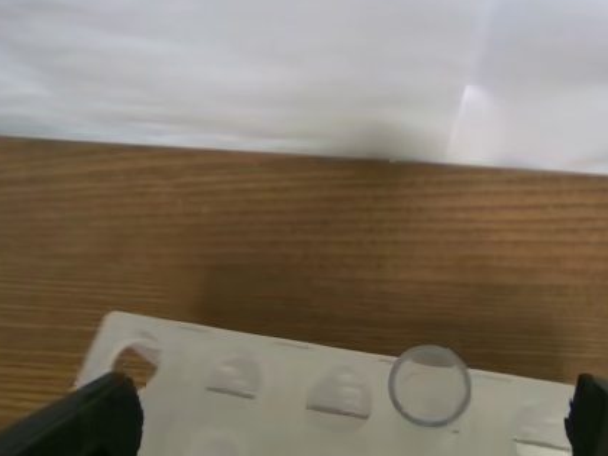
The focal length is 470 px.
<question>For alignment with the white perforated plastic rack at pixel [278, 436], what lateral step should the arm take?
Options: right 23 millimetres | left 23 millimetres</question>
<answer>left 23 millimetres</answer>
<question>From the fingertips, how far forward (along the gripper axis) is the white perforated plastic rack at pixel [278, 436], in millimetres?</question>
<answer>16 millimetres</answer>
